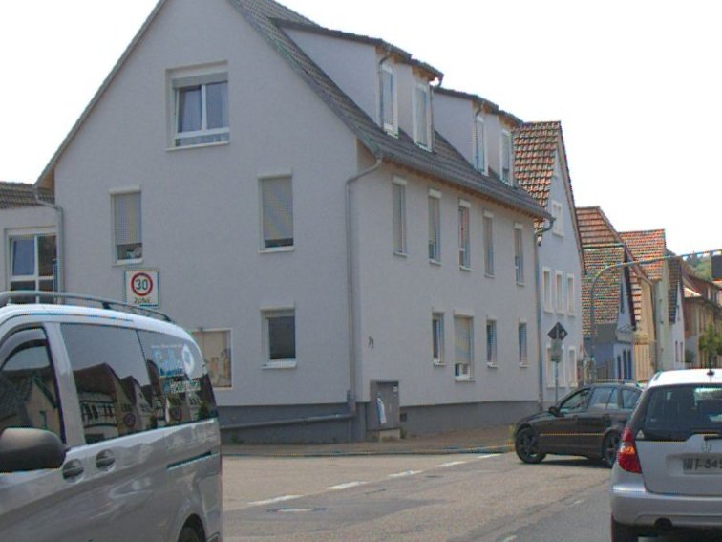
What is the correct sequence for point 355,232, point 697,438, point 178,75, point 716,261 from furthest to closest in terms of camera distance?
1. point 716,261
2. point 178,75
3. point 355,232
4. point 697,438

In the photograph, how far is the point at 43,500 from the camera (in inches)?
269

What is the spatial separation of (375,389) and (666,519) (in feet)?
76.7

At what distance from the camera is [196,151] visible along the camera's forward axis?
126 feet

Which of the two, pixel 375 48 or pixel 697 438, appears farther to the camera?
pixel 375 48

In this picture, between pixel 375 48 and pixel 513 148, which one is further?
pixel 513 148

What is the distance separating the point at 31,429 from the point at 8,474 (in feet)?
1.20

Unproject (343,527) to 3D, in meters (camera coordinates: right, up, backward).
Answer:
(-0.19, -2.56, -16.09)

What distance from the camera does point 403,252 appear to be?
39.0 metres

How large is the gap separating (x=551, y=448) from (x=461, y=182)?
48.6 ft

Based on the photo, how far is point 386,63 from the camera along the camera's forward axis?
3868 cm

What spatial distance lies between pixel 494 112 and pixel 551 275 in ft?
29.1

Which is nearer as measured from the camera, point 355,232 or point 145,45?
point 355,232

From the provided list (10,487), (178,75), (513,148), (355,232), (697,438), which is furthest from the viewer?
(513,148)

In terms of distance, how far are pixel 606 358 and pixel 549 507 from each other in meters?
47.3

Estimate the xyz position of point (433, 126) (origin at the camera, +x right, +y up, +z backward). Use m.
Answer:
(1.96, 3.73, -42.05)

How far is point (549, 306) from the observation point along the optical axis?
53.8 meters

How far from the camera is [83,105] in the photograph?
39.8 metres

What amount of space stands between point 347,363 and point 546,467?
9940mm

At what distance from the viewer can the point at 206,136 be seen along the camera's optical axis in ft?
127

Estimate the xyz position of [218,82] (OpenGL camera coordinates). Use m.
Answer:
(-3.48, 4.39, -38.56)

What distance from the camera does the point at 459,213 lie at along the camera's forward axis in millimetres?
43682

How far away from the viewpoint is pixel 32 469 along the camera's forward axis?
6.82 metres
